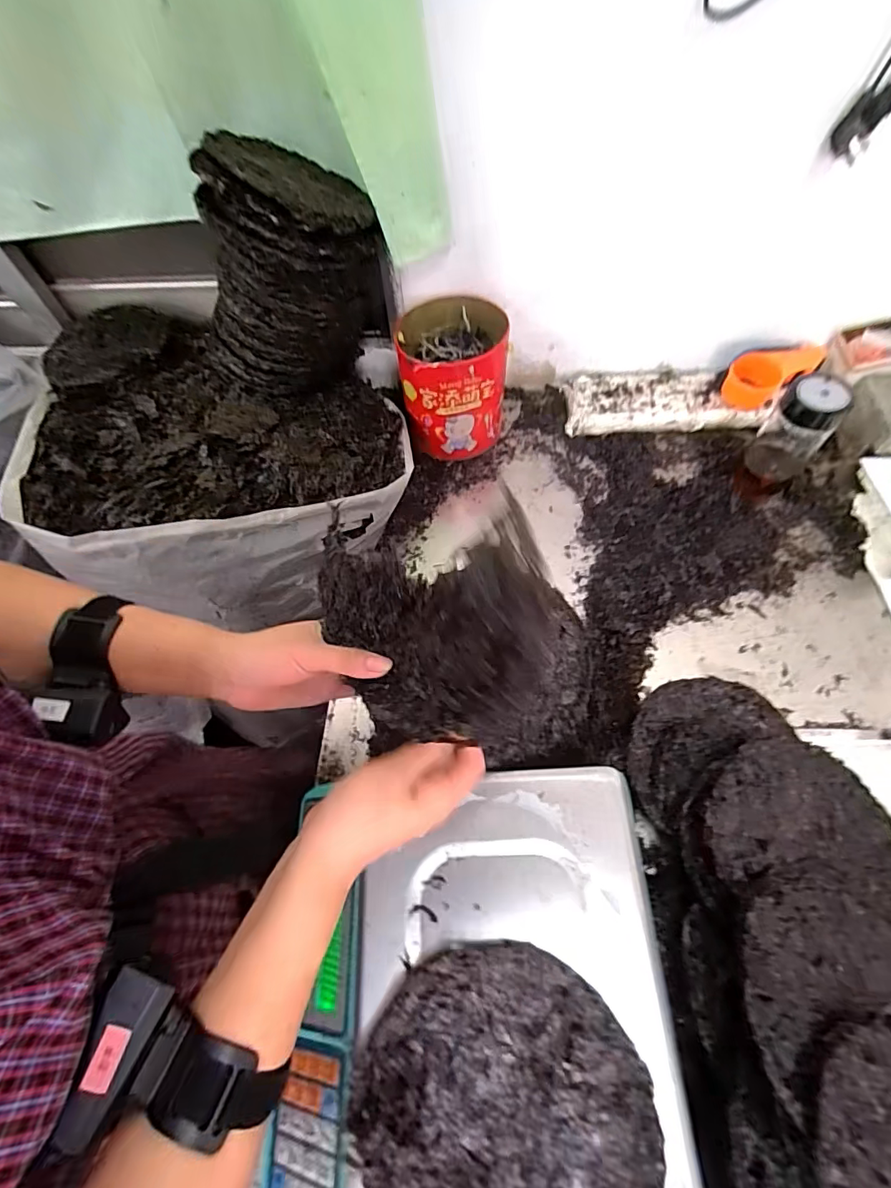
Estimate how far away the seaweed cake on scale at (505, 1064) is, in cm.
32.9
